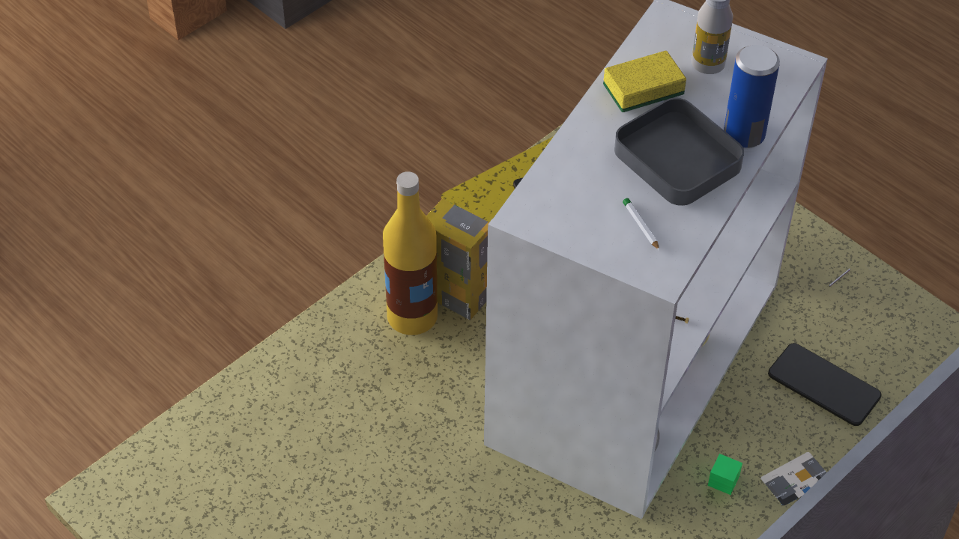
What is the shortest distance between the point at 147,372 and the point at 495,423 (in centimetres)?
115.7

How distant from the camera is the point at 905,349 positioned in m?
2.57

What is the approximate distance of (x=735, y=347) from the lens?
2.56 meters

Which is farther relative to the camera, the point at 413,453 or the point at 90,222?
the point at 90,222

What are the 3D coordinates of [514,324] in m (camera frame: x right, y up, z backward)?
(0.044, -0.070, -2.206)

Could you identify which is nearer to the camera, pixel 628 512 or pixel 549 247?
pixel 549 247

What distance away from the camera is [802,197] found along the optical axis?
11.970 ft

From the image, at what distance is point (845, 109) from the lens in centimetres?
381.5

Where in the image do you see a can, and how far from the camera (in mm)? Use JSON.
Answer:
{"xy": [751, 94], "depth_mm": 2095}

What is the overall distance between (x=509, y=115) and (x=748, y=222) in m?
1.45

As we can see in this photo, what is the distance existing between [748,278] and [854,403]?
264 mm

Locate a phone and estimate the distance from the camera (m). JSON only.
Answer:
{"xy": [825, 384], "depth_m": 2.517}

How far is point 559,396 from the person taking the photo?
2269 millimetres

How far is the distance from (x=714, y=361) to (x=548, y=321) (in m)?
0.46

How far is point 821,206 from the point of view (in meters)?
3.63

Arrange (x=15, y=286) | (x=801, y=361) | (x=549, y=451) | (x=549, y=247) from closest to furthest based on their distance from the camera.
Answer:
(x=549, y=247)
(x=549, y=451)
(x=801, y=361)
(x=15, y=286)

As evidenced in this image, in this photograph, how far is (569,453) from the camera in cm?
235.4

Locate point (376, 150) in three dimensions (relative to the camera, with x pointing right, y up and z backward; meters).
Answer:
(-0.222, 0.257, -3.725)

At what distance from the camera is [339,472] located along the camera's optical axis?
242.3 centimetres
